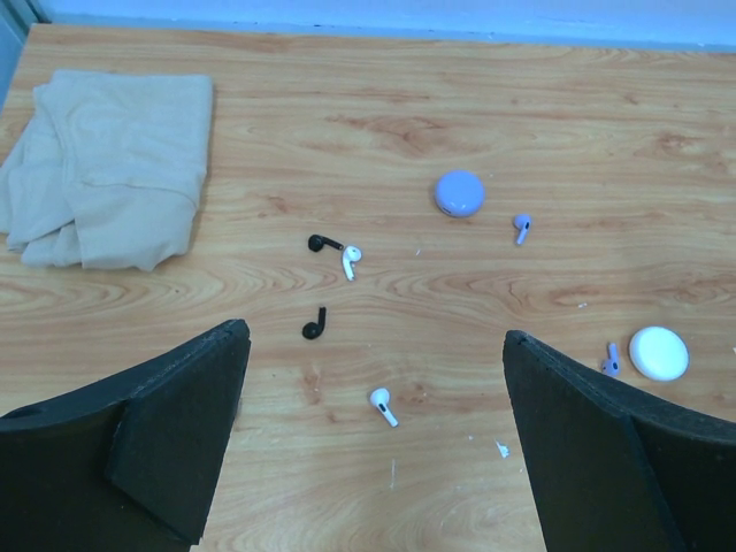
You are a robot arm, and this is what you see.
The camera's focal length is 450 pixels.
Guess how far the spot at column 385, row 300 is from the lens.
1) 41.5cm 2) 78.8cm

1

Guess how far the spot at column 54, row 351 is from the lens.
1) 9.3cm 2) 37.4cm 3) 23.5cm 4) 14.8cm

2

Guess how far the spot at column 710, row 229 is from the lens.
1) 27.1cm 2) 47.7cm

2

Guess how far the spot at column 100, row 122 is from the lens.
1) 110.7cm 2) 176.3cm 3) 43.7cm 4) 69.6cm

3

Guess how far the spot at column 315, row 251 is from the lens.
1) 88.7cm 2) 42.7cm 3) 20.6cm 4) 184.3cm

2

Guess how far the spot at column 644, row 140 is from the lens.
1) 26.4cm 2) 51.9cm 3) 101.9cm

2

